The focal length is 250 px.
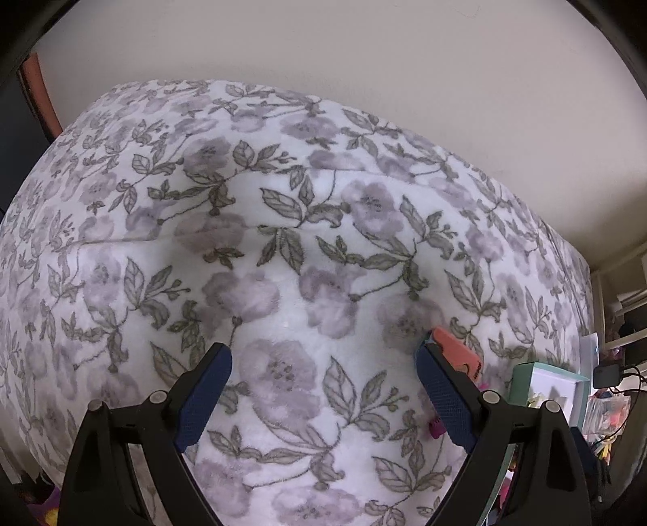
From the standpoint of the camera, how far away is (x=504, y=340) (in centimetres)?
23.0

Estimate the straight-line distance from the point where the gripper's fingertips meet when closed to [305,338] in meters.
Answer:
0.075

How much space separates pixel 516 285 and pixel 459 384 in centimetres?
28.0

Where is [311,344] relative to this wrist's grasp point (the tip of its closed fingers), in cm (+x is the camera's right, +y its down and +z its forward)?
(-0.9, 2.0, 7.1)

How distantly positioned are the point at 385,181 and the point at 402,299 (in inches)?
5.31

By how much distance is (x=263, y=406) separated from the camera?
7.01 inches

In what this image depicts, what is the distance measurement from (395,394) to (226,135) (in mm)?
354

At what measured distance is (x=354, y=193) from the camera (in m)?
0.256

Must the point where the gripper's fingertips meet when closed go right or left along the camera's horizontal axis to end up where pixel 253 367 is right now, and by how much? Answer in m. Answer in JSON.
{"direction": "left", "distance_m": 0.055}

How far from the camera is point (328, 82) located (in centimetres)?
30.2

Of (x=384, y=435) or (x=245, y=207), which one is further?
(x=245, y=207)

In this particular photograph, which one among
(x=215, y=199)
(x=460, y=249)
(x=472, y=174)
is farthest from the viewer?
(x=472, y=174)

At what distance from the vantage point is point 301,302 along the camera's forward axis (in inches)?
8.35

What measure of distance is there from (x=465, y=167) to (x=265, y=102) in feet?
1.075

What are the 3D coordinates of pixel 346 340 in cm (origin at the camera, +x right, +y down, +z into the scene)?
(2.1, 5.3, 20.7)

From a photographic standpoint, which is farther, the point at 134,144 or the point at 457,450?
the point at 134,144

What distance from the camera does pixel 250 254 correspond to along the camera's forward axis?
219 millimetres

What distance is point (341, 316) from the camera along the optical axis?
8.40 inches

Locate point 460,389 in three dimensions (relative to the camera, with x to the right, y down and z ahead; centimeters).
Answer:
(5.0, 4.0, 7.4)

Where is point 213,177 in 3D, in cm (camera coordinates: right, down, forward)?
(-12.2, -11.3, 24.4)

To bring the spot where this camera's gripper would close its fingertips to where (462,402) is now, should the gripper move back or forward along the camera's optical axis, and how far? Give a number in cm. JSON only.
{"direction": "back", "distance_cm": 6.3}

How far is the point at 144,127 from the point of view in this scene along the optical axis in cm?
26.4

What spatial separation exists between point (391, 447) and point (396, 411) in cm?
3.6

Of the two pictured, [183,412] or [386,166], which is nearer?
[183,412]

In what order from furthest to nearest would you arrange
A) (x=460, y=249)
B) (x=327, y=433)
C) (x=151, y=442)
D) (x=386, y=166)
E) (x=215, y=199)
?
(x=386, y=166)
(x=460, y=249)
(x=215, y=199)
(x=327, y=433)
(x=151, y=442)

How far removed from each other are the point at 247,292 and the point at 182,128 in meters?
0.271

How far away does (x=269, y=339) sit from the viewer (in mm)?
198
